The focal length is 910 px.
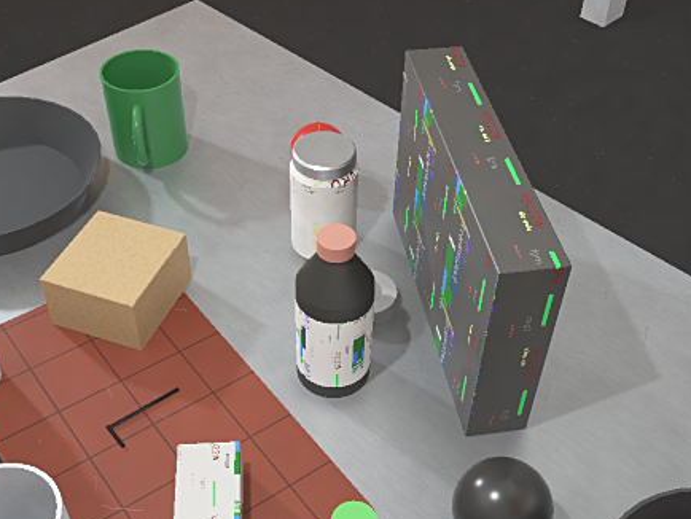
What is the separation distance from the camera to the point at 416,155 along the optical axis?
822mm

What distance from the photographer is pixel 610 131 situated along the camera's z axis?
7.957ft

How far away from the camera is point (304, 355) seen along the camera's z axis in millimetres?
749

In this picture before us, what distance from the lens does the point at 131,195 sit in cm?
96.4

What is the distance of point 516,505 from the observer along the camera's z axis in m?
0.617

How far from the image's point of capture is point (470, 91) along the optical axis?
77.8cm

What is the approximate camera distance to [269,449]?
72.8cm

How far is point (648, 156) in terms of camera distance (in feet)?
7.700

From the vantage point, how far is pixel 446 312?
766 millimetres
